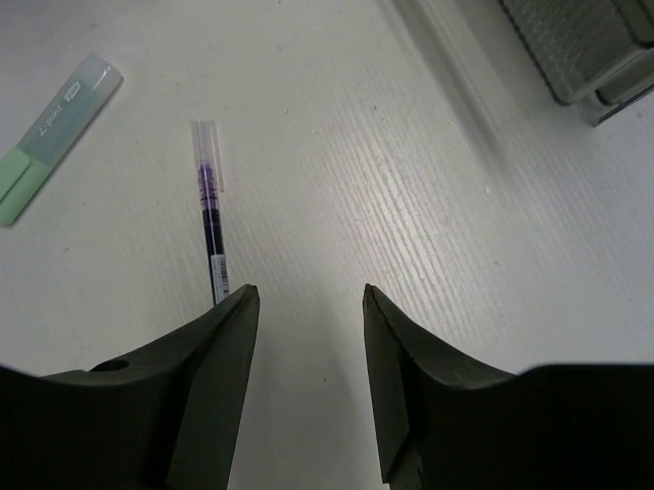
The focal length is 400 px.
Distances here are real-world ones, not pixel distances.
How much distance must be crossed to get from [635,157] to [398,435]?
0.248 meters

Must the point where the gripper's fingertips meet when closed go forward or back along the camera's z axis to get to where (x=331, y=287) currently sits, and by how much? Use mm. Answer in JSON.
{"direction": "forward", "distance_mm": 86}

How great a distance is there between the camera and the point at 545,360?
22.8 cm

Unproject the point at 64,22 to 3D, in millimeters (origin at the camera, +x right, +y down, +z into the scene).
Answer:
(-169, -147, 254)

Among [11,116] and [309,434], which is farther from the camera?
[11,116]

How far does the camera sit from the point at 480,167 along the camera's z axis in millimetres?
238

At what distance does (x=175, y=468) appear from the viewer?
0.072 metres

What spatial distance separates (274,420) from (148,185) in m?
0.160

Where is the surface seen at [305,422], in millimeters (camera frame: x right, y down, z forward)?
(-13, 98, 229)

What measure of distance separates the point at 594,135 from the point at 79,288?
0.324 m

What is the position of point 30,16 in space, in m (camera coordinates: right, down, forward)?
(-0.191, -0.151, 0.256)

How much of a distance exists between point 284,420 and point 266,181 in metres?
0.141

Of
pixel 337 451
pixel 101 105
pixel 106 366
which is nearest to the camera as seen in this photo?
pixel 106 366

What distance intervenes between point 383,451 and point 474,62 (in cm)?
23.2

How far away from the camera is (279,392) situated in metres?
0.231

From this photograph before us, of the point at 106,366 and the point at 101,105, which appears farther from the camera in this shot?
the point at 101,105

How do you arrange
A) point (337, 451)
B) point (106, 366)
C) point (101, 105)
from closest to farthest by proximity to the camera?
point (106, 366) < point (337, 451) < point (101, 105)

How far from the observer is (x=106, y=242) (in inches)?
9.53

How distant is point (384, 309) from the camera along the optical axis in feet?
0.382

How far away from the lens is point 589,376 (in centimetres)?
3.3

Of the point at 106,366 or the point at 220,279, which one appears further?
the point at 220,279

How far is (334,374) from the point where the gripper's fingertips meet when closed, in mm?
99

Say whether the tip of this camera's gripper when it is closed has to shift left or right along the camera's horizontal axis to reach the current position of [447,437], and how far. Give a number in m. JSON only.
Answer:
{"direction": "right", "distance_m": 0.023}

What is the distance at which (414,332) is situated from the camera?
0.324ft

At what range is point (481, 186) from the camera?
23.7cm

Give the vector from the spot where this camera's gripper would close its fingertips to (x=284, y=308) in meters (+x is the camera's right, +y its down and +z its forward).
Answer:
(-0.019, 0.017, 0.086)

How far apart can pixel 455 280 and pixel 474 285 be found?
12mm
